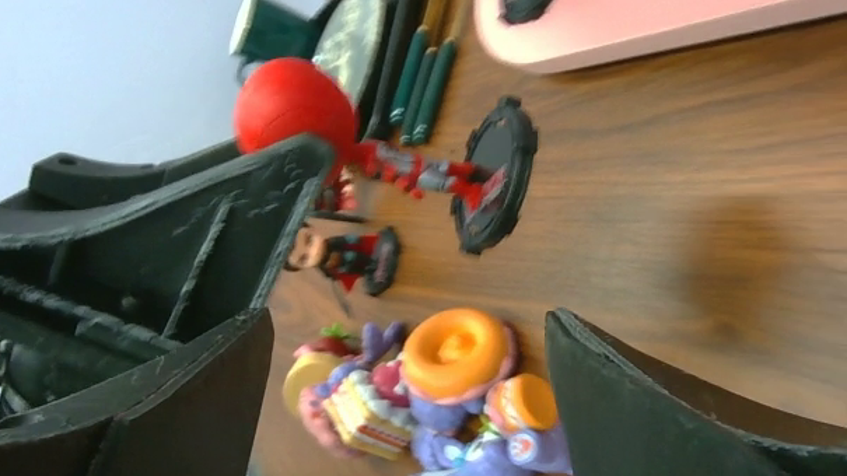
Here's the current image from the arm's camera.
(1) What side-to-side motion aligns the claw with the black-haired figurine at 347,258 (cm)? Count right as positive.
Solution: -4.7
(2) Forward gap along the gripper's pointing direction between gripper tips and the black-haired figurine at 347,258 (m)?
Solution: 0.190
